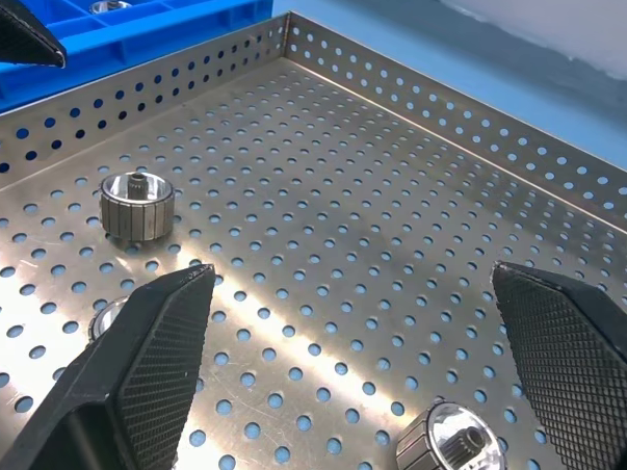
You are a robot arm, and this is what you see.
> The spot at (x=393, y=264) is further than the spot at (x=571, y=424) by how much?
18.6 cm.
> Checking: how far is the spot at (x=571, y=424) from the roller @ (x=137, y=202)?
19.8 cm.
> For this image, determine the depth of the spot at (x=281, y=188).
28.3 cm.
